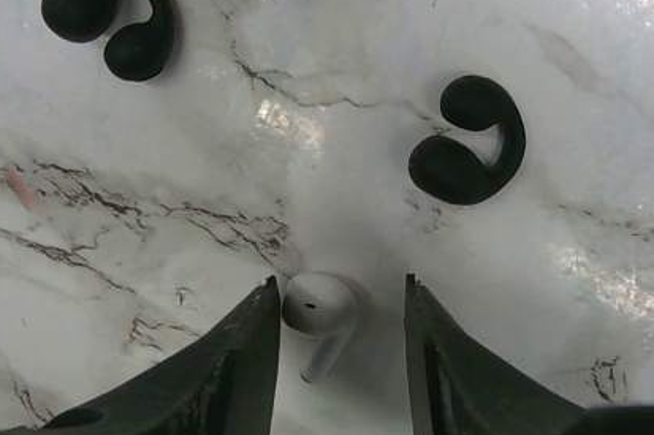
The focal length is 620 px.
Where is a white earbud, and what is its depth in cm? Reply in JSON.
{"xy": [319, 307], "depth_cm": 15.2}
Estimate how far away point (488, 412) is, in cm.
7.5
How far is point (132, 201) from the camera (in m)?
0.154
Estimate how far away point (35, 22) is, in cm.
14.3
